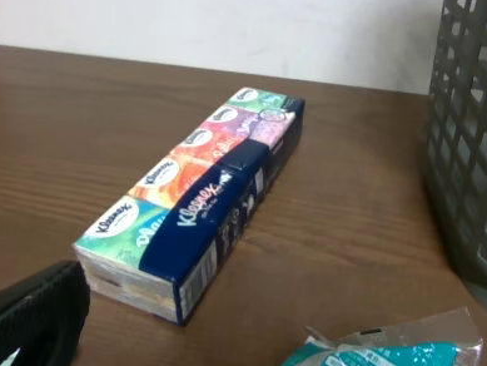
**Can you tell me which way the gripper should slide sideways to line up with the pale green packet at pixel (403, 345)? Answer in JSON.**
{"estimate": "right"}

**Tell me if the tissue box at pixel (155, 246) is on the left or right side of the fingertips as seen in the image. Answer in JSON.**
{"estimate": "left"}

**Based on this camera view, which vertical direction (up or down) moves the gripper toward the pale green packet? Answer in JSON.**
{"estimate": "down"}

**The pale green packet is the goal: which vertical direction on screen gets the tissue box at pixel (155, 246) there? Answer in JSON.**
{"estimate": "down"}

